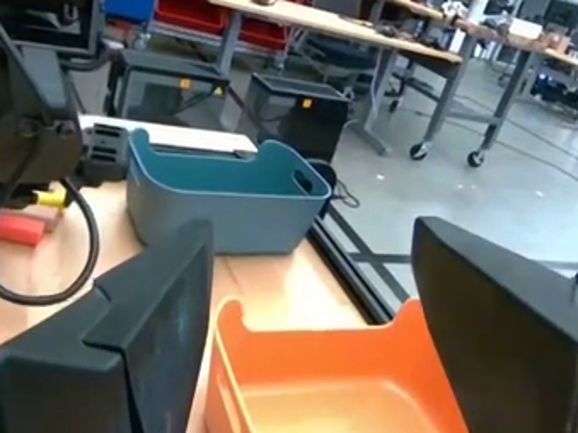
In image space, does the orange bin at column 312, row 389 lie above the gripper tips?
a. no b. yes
a. no
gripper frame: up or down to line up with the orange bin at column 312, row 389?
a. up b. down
b. down
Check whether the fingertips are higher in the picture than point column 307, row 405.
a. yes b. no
a. yes
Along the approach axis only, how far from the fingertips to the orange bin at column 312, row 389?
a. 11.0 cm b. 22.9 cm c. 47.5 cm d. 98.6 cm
b. 22.9 cm
